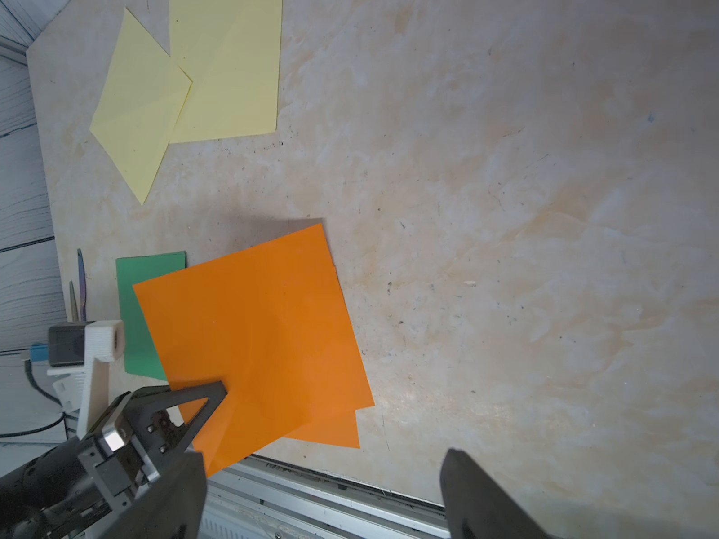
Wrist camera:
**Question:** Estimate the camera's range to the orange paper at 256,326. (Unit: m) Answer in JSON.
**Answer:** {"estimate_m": 0.282}

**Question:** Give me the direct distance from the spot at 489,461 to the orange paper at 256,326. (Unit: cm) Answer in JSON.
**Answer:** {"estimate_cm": 24.1}

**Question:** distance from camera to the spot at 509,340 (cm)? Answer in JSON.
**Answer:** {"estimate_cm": 26.7}

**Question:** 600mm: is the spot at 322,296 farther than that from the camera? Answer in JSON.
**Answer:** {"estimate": false}

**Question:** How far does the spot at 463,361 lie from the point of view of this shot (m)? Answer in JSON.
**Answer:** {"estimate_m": 0.281}

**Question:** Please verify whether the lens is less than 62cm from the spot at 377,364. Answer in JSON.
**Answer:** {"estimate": true}

